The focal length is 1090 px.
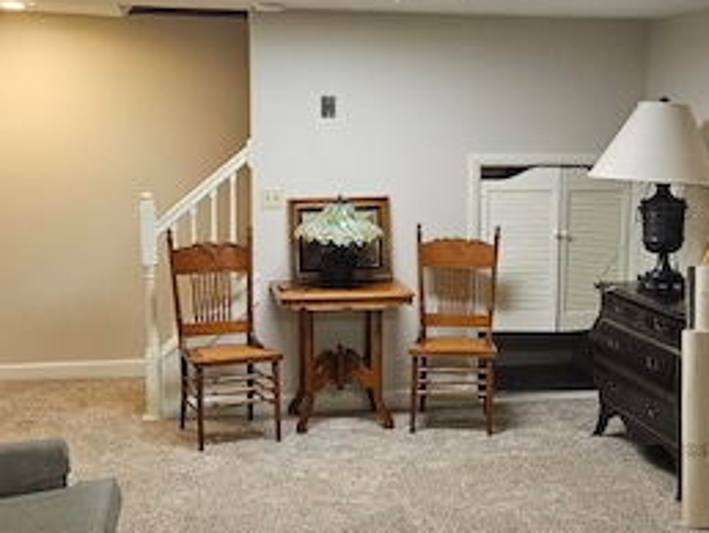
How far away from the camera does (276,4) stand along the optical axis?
5.50m

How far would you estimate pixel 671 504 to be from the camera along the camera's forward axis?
445cm

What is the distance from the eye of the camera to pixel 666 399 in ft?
15.3

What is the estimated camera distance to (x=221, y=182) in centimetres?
603

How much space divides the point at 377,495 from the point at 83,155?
3147mm

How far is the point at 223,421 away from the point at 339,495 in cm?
131

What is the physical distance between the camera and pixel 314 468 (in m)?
5.06

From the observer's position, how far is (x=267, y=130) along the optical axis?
5.92 m

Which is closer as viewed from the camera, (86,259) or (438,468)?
(438,468)

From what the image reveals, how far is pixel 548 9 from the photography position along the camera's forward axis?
5494 mm

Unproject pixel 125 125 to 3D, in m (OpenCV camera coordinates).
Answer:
(-1.37, -0.85, 6.72)

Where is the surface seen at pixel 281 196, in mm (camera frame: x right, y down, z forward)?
(-385, -378, 5968)

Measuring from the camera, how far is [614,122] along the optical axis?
616 cm

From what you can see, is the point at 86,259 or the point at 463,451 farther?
the point at 86,259

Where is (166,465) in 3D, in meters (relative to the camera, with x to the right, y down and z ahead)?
(-0.86, 0.92, 5.12)

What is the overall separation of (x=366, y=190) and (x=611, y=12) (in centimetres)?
161

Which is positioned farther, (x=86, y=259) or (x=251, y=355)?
(x=86, y=259)

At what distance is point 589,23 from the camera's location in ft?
19.9

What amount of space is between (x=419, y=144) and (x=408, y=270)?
0.71 metres

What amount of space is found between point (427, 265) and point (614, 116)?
1401 mm

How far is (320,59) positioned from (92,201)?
5.90 ft
